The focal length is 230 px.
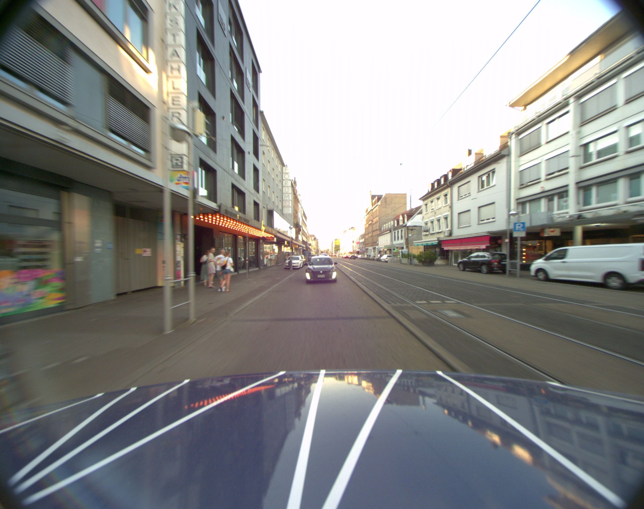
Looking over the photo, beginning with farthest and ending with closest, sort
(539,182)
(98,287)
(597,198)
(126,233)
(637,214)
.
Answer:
(539,182) > (597,198) > (637,214) > (126,233) > (98,287)

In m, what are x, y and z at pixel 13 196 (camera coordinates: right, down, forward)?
(-6.60, -1.28, 4.82)

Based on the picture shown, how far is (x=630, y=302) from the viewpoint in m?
7.65

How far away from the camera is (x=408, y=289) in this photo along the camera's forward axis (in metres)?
9.77

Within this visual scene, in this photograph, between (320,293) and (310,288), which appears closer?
(320,293)

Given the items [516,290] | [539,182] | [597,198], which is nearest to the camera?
[516,290]

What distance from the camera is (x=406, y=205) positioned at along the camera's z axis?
220ft

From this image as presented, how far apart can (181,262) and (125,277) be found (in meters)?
2.20

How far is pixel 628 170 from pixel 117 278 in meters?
25.0

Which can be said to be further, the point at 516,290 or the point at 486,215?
the point at 486,215

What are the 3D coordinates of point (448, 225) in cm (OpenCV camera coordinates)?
(1690, -426, 3050)

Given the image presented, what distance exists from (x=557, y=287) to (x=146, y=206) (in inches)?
747

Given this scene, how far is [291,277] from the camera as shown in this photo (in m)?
16.9

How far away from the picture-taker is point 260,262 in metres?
23.5

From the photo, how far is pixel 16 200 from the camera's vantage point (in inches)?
211

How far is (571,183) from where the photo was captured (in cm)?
1491

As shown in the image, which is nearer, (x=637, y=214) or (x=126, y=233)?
(x=126, y=233)

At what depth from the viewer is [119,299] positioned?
27.6 feet

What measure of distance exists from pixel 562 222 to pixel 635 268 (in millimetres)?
8760

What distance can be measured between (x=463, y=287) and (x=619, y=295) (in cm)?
577

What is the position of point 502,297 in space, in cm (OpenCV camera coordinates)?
(627, 142, 789)

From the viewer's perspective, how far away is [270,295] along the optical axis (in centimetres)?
983

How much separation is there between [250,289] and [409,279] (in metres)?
9.16
